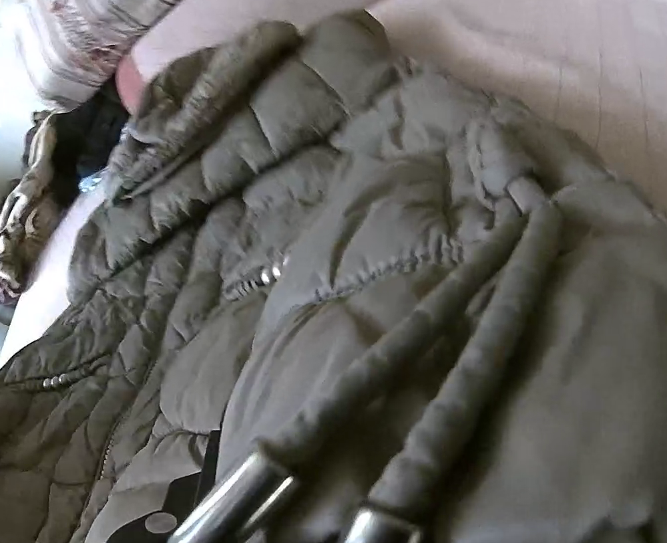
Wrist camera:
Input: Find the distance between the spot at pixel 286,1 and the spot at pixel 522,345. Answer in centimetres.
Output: 75 centimetres
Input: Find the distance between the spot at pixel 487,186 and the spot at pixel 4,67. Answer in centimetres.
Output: 127 centimetres
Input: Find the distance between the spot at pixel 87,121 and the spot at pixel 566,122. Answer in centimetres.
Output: 101 centimetres
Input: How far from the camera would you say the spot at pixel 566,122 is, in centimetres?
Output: 24 centimetres
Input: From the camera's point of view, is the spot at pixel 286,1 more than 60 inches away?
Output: Nope
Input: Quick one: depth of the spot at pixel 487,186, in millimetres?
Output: 169 millimetres
